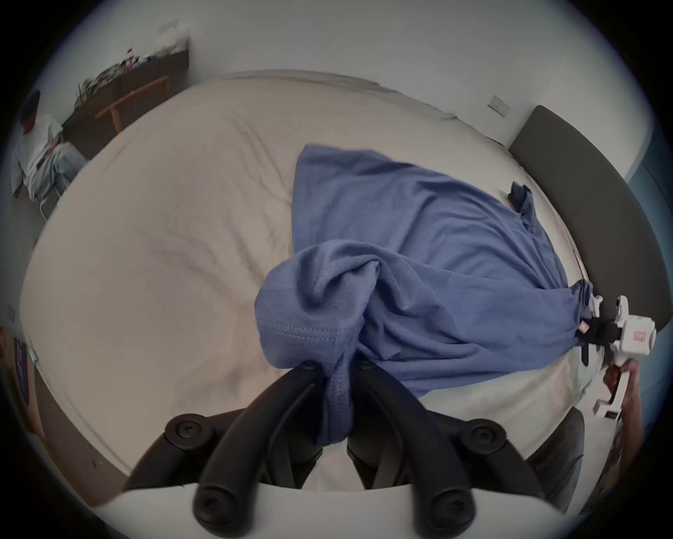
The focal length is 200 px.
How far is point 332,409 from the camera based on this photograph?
3.15 inches

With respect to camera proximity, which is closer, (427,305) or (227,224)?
(427,305)

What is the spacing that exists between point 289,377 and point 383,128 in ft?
1.604

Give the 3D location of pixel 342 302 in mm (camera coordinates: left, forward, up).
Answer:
(-3, 99, -16)

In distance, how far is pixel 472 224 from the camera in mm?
238

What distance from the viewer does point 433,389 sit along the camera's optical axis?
136 millimetres

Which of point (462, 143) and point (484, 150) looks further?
point (484, 150)

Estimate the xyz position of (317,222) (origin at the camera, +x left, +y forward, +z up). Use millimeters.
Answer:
(20, 197, 48)

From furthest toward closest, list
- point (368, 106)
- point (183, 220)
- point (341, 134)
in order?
1. point (368, 106)
2. point (341, 134)
3. point (183, 220)

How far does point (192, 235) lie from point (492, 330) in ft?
1.091

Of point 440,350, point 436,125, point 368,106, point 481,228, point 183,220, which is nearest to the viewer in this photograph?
point 440,350

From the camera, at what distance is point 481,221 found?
251 millimetres

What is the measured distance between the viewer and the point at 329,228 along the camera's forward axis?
19.6 centimetres

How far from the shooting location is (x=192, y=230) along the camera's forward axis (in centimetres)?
16.7

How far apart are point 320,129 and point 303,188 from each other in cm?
18.8

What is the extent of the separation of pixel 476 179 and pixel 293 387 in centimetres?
51.9

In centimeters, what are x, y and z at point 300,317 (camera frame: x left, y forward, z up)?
(1.7, 9.2, -2.2)

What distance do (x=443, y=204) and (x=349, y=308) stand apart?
24.1cm

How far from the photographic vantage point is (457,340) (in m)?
0.157

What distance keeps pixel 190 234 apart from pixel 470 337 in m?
0.296

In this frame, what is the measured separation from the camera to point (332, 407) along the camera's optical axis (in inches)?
3.17

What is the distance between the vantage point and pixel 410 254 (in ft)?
0.638

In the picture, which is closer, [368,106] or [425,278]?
[425,278]
